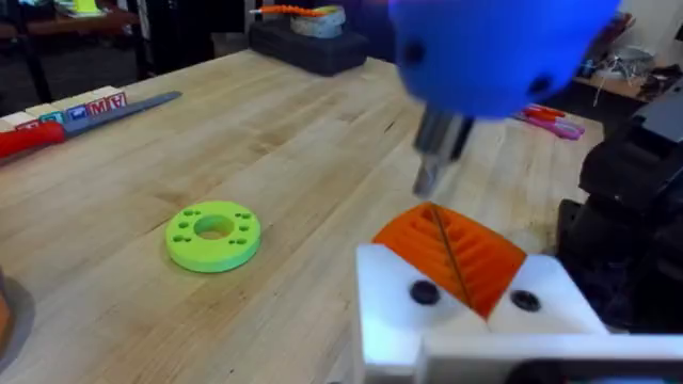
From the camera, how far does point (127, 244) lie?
0.376 m

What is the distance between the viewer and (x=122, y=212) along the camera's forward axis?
1.347 feet

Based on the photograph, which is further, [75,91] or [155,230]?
[75,91]

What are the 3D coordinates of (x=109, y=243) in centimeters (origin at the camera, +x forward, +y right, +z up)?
(37.4, -22.0, -4.6)

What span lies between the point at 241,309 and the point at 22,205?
0.877ft

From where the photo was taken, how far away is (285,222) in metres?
0.431

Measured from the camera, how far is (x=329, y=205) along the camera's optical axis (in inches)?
18.40

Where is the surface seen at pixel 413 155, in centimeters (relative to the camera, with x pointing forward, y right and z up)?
(59.7, 11.5, 6.3)

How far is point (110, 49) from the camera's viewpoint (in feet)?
10.576

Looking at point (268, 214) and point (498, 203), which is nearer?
point (268, 214)

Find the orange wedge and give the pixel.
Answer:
[454,254]

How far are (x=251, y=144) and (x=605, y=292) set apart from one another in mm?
457

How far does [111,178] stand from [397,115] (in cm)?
47.0

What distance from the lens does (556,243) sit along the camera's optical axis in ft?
1.479

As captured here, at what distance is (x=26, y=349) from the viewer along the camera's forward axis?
0.282 m

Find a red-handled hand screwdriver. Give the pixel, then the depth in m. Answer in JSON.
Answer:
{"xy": [80, 125], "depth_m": 0.521}

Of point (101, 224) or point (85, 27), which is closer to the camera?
point (101, 224)

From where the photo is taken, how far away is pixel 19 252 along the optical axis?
352 millimetres

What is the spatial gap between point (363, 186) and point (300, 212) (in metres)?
0.104
